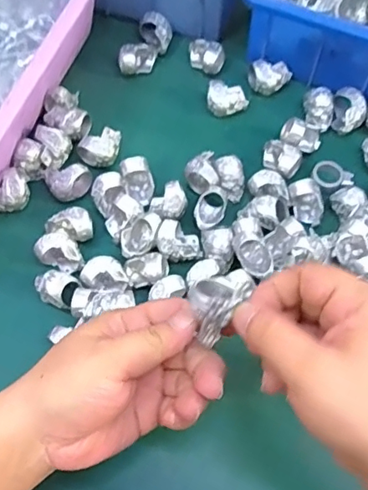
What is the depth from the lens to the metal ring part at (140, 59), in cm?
46.0
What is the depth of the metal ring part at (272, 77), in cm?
45.3
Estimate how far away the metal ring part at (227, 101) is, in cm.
44.0
